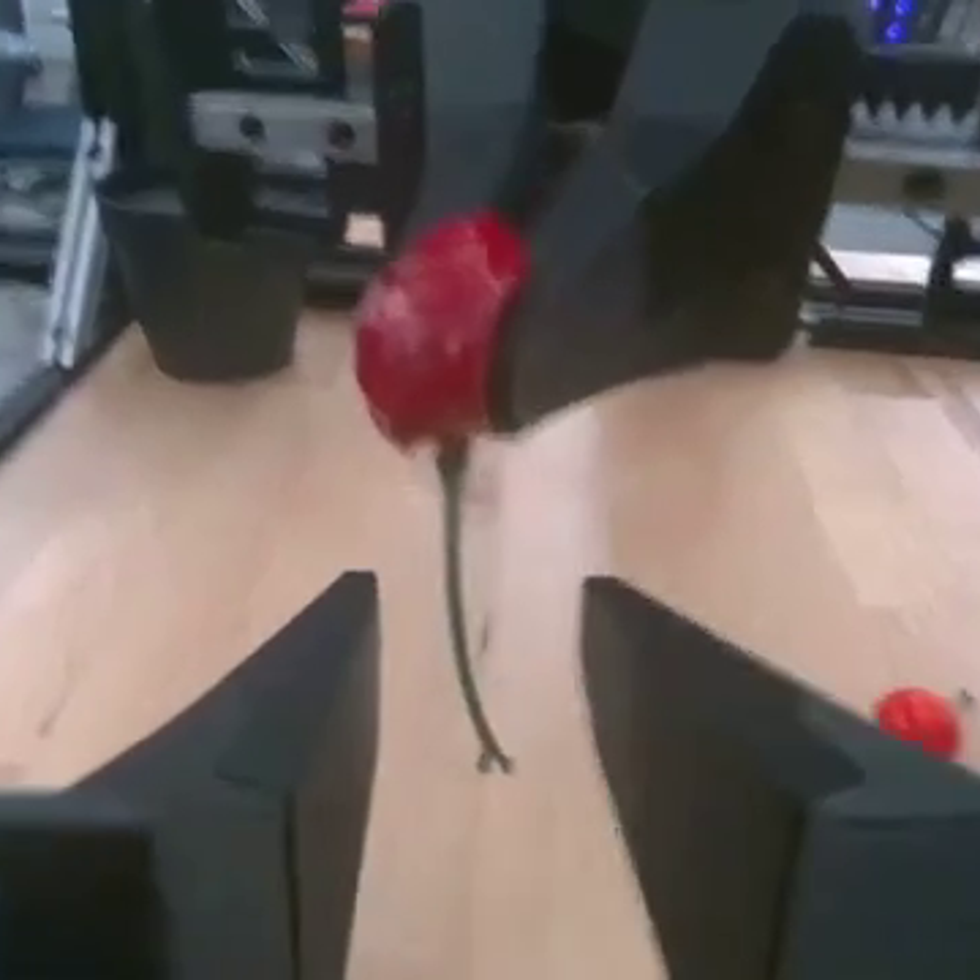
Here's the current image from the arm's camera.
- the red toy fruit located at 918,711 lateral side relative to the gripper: right
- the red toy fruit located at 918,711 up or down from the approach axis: down
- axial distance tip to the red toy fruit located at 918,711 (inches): 5.4
